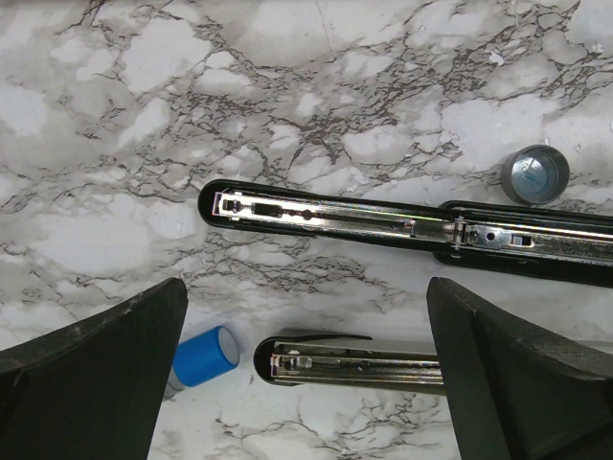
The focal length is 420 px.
Could you tell me how far apart the surface at [263, 202] and the surface at [607, 196] really are (inches)?
Answer:
~7.7 inches
Compute the depth of the surface at [87, 121] in camera coordinates. Give it in inches.
Answer:
~10.7 inches
Measure the surface at [273, 67] to the surface at [39, 346], straight line. Give it in inches.
Answer:
~8.2 inches
Need the farther of the surface at [121, 141] and the surface at [607, 196] from the camera.
Answer:
The surface at [121, 141]
Is the surface at [39, 346] or is the surface at [263, 202] the farther one from the camera?
Answer:
The surface at [263, 202]
Has the surface at [439, 212] got more than 5 inches of space between it and the camera?
Answer:
Yes
Tell me the distance from the camera to the surface at [273, 67]. Give it in inches.
Answer:
~9.9 inches
